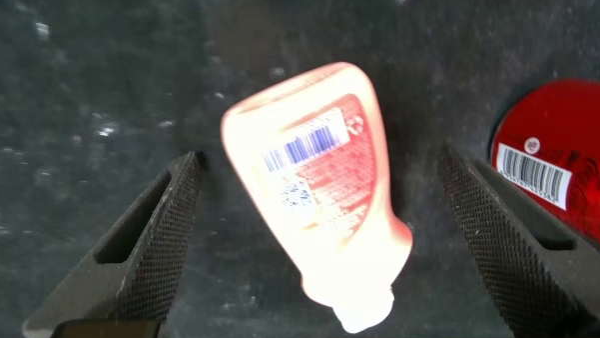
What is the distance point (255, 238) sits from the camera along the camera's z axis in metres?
0.144

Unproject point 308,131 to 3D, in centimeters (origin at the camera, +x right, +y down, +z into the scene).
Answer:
(0.3, -1.2, 10.5)

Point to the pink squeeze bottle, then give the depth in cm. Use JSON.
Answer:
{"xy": [317, 195], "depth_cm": 11.7}

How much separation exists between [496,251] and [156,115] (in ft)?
0.386

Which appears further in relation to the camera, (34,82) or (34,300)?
(34,300)

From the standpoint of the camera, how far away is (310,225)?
121 mm

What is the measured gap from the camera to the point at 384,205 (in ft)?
0.418

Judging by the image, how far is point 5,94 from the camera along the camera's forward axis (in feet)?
0.342

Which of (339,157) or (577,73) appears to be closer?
(339,157)

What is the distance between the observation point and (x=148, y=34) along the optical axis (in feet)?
0.351

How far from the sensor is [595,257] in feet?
0.240

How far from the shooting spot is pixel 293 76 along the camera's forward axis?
0.122 meters

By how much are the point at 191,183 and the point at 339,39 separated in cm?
7.6

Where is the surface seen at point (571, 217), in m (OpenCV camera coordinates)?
(0.101, 0.018, 0.121)

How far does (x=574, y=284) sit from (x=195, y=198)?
10.7cm

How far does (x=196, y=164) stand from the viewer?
121 mm

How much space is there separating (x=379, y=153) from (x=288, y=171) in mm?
34

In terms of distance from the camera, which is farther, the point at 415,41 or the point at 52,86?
the point at 415,41
